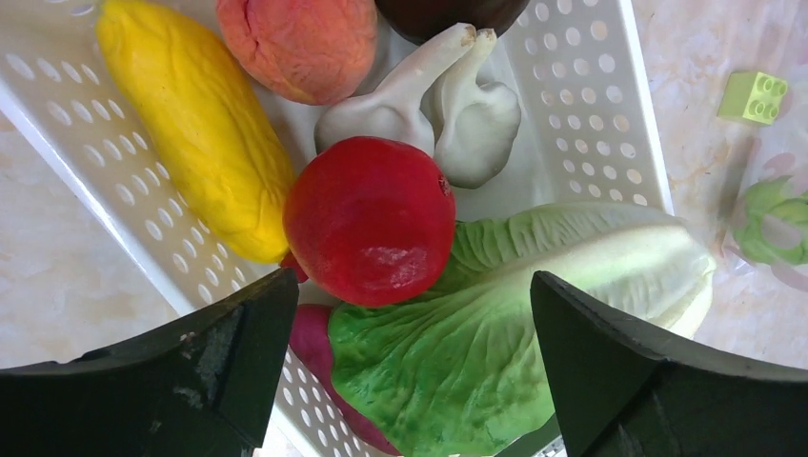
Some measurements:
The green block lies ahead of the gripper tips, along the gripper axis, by seven inches.
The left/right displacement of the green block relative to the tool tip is ten inches to the right.
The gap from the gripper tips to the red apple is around one inch.
